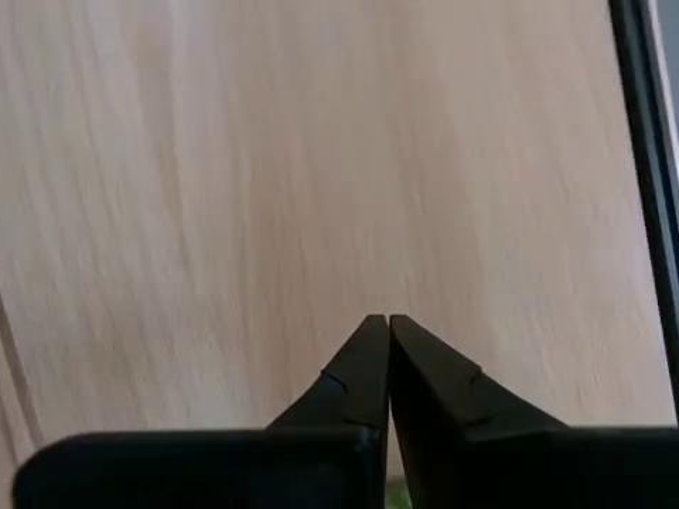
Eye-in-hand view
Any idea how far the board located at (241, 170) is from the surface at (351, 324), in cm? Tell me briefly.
The Euclidean distance from the board located at (241, 170) to the surface at (351, 324) measures 11.5cm.
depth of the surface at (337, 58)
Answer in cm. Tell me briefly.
The surface at (337, 58) appears at a camera distance of 27.9cm.
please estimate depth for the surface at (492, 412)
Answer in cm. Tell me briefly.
The distance between the lens and the surface at (492, 412) is 6.1cm.
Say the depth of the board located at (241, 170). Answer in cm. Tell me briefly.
From the viewpoint of this photo, the board located at (241, 170) is 27.3cm away.
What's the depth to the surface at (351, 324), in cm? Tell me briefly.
The z-distance from the camera to the surface at (351, 324) is 28.8cm.
